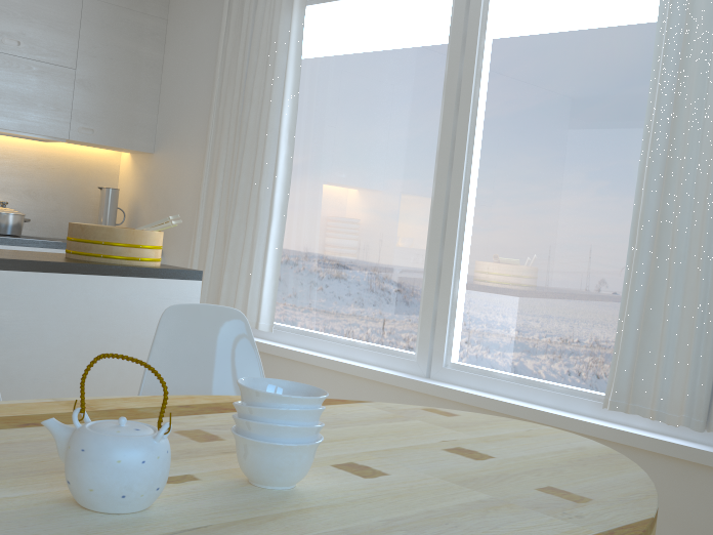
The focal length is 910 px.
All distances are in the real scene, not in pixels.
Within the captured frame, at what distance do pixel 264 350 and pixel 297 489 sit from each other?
3.34 m

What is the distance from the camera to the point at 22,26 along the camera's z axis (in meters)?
4.97

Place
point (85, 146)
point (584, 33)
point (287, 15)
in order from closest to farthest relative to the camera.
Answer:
point (584, 33) → point (287, 15) → point (85, 146)

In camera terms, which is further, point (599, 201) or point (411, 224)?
point (411, 224)

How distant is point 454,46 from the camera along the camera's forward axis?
13.6 ft

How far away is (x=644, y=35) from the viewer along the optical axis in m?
3.56

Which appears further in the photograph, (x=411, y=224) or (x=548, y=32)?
(x=411, y=224)

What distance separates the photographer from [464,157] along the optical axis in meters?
4.08

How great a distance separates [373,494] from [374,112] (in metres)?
3.24

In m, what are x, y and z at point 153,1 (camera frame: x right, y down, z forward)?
(-1.27, -1.66, 5.57)

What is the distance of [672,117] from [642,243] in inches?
18.0

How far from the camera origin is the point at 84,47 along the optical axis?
526 centimetres

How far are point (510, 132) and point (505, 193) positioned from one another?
0.86 feet

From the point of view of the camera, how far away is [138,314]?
11.1ft

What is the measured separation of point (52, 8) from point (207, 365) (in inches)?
130

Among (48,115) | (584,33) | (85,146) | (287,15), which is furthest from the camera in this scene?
(85,146)

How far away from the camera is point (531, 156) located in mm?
3884

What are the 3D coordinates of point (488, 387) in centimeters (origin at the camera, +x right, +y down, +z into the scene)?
(56, 51, 394)

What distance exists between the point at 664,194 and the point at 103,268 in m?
2.02

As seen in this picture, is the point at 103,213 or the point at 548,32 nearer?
the point at 548,32

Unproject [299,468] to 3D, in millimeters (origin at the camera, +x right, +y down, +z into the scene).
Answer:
(-90, 317, 1434)

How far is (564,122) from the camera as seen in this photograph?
3782 millimetres

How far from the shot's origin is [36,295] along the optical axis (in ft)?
10.1
